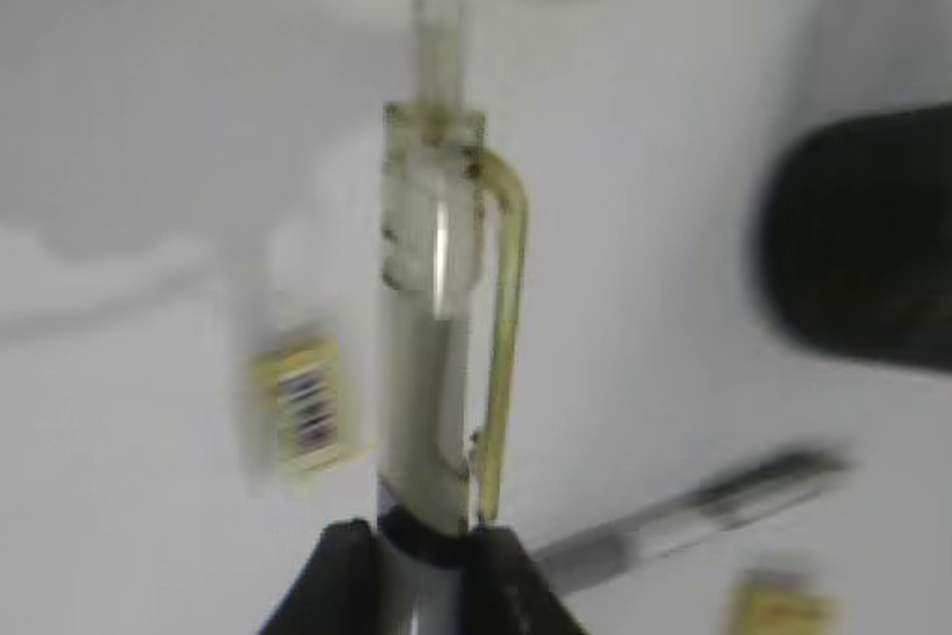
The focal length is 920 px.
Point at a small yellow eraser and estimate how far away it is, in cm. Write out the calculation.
Position in the image: (785, 620)
Opposite edges: (734, 612), (829, 633)
Size in pixels = √((829 - 734)² + (633 - 612)²) = 97 px
Actual size ≈ 3.4 cm
Depth = focal length × actual size / size in pixels = 920 × 3.4 / 97 = 32.2 cm
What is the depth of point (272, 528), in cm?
25.3
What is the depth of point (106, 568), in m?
0.238
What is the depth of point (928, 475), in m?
0.338
